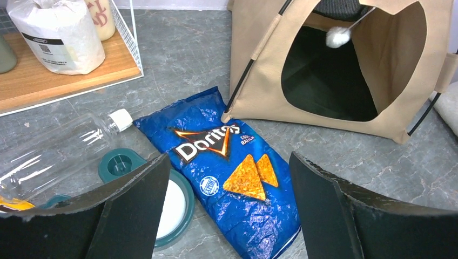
hey, quick one: which side does the tent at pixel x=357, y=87 need to scoot toward to be centred horizontally in the picture? Left.
In the image, to move the white pom-pom to the tent, is the direction down or up? Down.
Does the white pom-pom measure less than 5.4 cm in width? No.
With the gripper camera fixed, should the white pom-pom be shifted right or left to centre it horizontally? Left.
